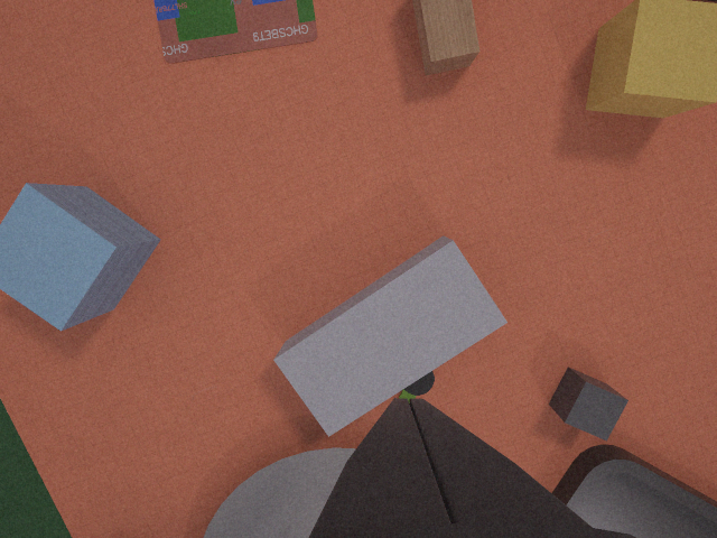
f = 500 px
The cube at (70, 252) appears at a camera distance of nine inches.
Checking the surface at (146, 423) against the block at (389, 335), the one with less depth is the block at (389, 335).
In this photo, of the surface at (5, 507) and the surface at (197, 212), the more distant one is the surface at (5, 507).
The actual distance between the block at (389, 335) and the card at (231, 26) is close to seven inches.
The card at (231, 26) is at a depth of eleven inches.
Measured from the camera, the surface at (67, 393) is twelve inches away.
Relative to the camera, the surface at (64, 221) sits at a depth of nine inches.
